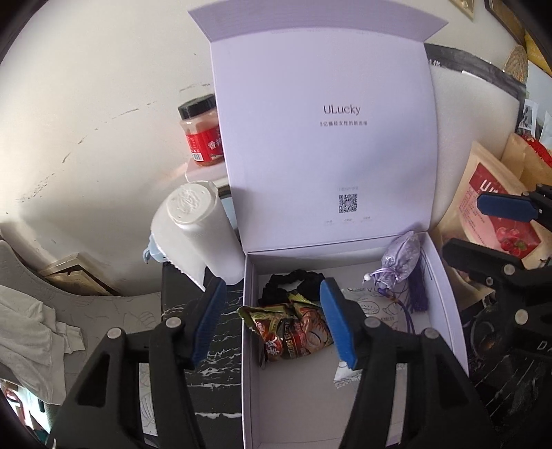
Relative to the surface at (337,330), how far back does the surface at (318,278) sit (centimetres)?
16.4 cm
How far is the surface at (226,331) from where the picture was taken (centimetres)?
23.2 cm
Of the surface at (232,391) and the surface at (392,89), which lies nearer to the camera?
the surface at (392,89)
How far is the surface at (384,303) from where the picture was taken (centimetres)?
18.8 cm
